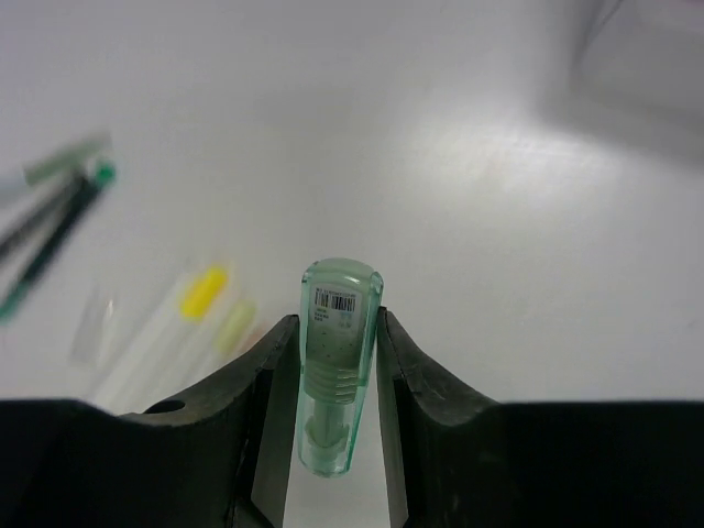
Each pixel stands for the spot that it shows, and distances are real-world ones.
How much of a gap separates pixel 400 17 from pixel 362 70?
0.036 m

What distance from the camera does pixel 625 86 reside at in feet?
0.730

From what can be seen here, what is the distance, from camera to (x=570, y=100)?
0.744ft

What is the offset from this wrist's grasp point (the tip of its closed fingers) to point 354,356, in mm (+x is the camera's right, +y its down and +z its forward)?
(5, 11, -4)

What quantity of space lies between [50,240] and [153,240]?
0.223ft

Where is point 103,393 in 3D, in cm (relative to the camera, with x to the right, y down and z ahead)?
(-15.0, 7.6, 25.9)

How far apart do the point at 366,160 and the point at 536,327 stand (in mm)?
127

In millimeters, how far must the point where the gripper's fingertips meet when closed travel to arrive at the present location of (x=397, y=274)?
94

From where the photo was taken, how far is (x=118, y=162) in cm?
26.0

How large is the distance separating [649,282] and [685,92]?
0.097m

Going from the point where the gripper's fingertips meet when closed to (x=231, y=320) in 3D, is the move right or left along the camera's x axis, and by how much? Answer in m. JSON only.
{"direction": "left", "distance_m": 0.065}

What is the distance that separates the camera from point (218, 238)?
25.1 centimetres

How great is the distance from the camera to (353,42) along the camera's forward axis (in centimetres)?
24.3

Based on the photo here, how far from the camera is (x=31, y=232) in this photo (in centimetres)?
26.6

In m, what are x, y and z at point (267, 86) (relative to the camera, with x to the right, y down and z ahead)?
(-0.050, -0.104, 0.249)

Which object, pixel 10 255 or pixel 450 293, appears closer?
pixel 450 293

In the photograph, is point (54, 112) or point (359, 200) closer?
point (359, 200)

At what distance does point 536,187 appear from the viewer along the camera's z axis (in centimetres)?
22.8

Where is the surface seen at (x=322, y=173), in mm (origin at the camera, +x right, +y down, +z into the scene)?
(-17, -53, 244)

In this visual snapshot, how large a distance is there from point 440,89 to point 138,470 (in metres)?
0.237

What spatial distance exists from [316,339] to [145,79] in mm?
212

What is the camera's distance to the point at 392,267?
238 mm

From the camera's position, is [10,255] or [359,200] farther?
[10,255]

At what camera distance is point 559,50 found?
0.748ft

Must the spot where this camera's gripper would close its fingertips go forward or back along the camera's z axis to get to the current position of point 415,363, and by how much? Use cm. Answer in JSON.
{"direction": "back", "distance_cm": 5.2}
